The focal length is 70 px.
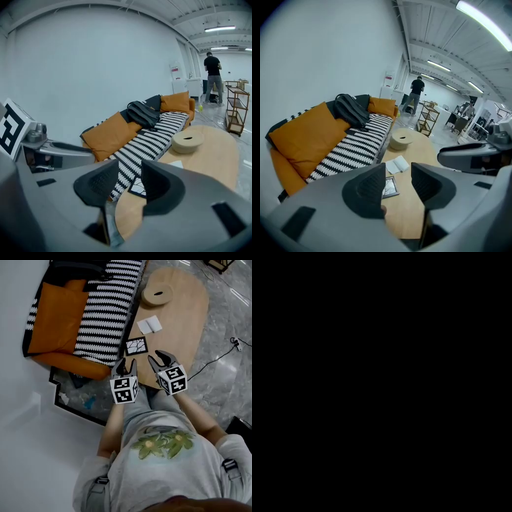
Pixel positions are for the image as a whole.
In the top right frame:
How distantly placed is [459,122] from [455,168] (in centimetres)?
369.8

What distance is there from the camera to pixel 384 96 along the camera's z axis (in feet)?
6.994

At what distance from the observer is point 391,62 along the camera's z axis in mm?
1921

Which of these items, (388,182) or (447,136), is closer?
(388,182)

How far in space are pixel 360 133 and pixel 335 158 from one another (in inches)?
14.39

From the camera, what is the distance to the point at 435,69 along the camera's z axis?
3571mm

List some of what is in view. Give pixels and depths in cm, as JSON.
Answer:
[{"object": "person", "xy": [415, 93], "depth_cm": 260.9}]

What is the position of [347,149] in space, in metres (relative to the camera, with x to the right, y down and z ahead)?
(-0.327, 0.200, 0.596)

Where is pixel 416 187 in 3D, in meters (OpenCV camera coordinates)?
(0.037, 0.082, 0.075)

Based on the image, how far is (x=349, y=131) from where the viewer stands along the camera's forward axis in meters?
0.811

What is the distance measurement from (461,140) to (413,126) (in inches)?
66.19

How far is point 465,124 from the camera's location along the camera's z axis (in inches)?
83.62

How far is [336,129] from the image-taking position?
0.627m

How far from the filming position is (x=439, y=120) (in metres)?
3.490

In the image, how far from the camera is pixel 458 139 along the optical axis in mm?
1807

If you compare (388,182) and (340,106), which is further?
(340,106)

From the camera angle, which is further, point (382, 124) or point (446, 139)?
point (446, 139)

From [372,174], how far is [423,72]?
6.392 m
